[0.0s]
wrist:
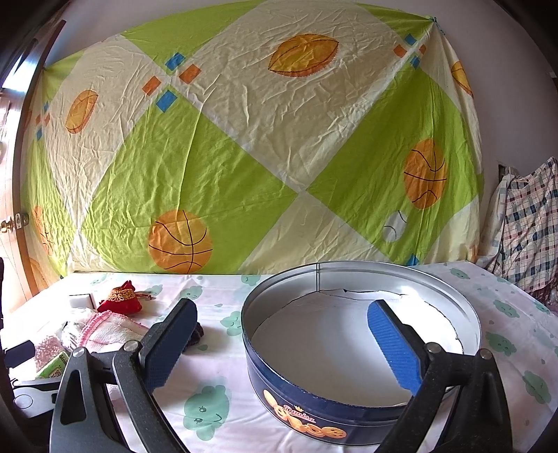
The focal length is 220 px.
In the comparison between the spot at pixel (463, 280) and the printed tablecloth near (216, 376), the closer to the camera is the printed tablecloth near (216, 376).
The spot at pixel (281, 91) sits 32.9cm from the camera.
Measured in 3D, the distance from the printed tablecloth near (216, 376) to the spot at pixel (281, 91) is 45.1cm.
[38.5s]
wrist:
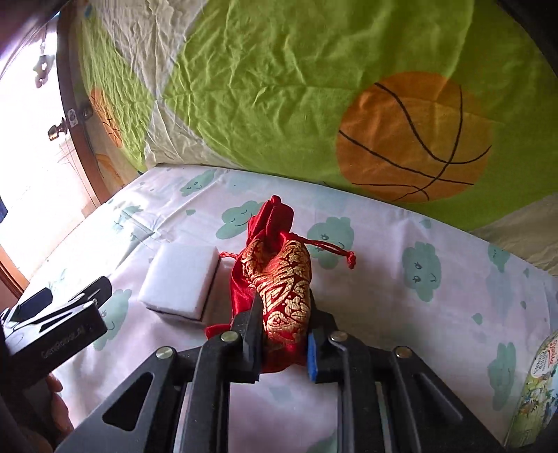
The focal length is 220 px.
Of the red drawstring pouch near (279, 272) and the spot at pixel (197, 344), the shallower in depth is the red drawstring pouch near (279, 272).
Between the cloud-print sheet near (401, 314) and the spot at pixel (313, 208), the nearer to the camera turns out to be the cloud-print sheet near (401, 314).
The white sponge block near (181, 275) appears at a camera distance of 14.3cm.
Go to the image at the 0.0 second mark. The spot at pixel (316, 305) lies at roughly 31.6cm from the camera.
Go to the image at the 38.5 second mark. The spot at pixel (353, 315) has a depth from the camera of 14.2cm.
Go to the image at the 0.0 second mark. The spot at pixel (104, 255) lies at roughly 40.3cm from the camera.
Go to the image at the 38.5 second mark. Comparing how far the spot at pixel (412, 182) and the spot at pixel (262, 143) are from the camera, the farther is the spot at pixel (262, 143).
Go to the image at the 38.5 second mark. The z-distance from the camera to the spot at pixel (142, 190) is 31.0cm.
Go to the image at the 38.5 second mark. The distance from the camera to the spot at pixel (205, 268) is 14.6cm.
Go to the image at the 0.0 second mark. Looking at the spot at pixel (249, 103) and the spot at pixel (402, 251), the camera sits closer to the spot at pixel (249, 103).
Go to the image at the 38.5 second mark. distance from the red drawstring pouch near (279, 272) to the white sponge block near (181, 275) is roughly 8.1cm
